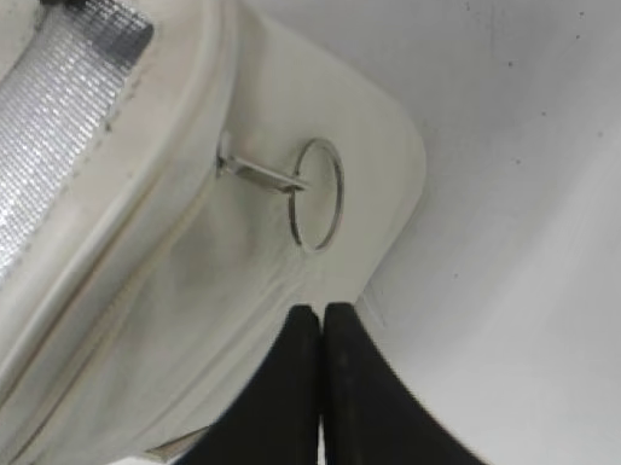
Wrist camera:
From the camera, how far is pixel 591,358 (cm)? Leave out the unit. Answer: 20.3
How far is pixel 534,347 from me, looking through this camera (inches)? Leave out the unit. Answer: 8.3
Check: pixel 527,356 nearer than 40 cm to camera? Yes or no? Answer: Yes
